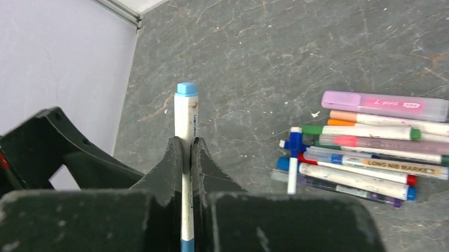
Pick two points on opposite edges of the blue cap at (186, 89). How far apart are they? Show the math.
True size ≈ 1.0 cm
Endpoints: (177, 89), (196, 89)
Apparent size = 196 - 177 = 19 px
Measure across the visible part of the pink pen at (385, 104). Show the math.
True size ≈ 2.2 cm
Endpoints: (384, 115), (386, 95)
Apparent size = √((386 - 384)² + (115 - 95)²) = 20 px
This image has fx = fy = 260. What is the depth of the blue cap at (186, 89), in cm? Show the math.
Distance from the camera = focal length · true size / apparent size = 260 · 1.0 / 19 = 13.7 cm
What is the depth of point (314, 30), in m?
0.381
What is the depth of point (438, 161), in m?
0.246
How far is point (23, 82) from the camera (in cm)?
60.5
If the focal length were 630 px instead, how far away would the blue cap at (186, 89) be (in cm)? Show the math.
Distance from the camera = focal length · true size / apparent size = 630 · 1.0 / 19 = 33.2 cm
